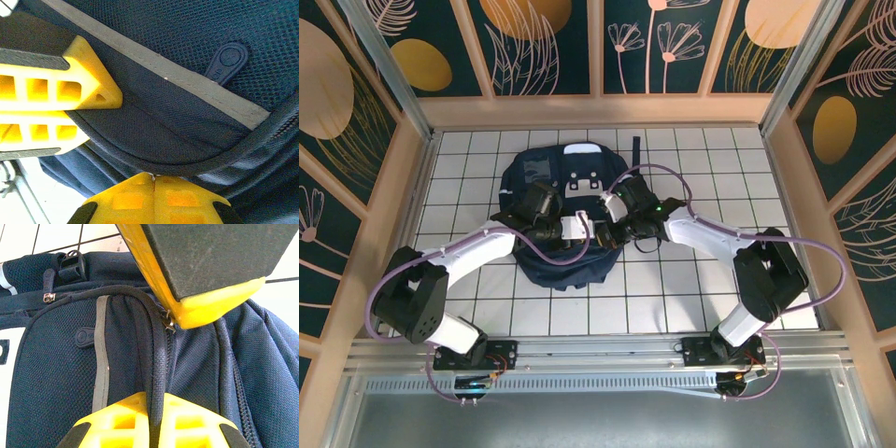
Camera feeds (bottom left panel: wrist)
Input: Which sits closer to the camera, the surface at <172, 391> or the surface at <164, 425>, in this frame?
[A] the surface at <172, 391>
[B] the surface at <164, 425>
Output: B
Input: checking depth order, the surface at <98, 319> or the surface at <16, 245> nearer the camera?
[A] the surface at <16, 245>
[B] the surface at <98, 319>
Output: B
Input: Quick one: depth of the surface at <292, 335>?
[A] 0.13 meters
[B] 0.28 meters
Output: A
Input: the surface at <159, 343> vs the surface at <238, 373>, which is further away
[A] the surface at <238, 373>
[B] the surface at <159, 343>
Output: A
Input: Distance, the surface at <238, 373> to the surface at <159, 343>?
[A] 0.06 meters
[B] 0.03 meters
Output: A
